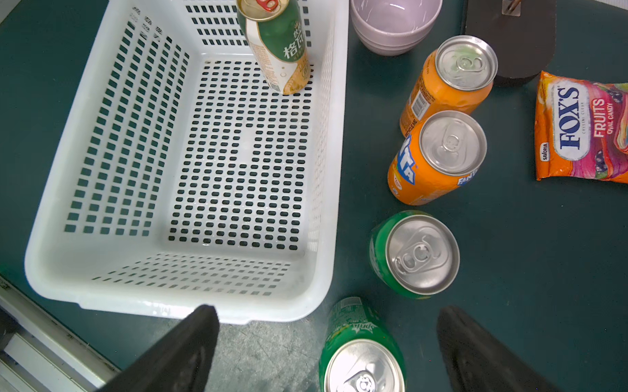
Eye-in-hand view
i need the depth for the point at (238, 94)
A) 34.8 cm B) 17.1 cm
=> A
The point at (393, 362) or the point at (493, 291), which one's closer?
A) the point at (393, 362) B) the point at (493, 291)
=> A
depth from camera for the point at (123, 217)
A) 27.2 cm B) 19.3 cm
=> A
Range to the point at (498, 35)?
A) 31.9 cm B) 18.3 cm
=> A
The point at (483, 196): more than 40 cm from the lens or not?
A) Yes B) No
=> B
